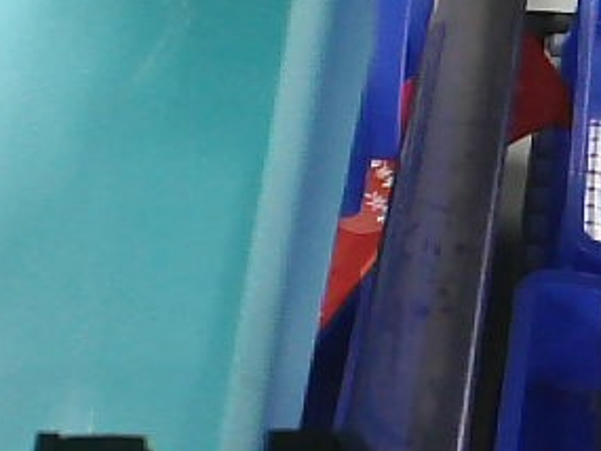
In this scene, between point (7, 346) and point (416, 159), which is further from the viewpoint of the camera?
point (416, 159)

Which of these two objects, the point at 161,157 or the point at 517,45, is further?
the point at 517,45

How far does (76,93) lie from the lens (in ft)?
0.752

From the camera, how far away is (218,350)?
217 mm

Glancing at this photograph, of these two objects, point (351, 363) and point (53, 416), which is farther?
point (351, 363)

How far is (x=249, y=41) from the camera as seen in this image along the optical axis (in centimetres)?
23.6

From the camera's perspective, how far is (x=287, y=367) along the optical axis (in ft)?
0.388

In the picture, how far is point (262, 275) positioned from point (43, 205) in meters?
0.118

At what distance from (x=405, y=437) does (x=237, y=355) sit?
211 millimetres

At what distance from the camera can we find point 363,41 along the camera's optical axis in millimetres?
159

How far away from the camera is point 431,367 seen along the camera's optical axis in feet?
1.078

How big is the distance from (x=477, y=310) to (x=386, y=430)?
0.164ft

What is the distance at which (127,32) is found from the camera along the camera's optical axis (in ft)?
0.772

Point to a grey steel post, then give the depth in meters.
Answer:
(464,171), 0.367 meters

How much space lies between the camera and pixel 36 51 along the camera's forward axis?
0.233 meters

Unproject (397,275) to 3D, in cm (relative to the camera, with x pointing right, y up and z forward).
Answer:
(3.1, -1.6, 34.5)

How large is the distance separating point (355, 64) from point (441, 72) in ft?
0.823

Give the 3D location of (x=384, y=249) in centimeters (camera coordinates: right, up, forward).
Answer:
(2.8, -0.8, 35.6)
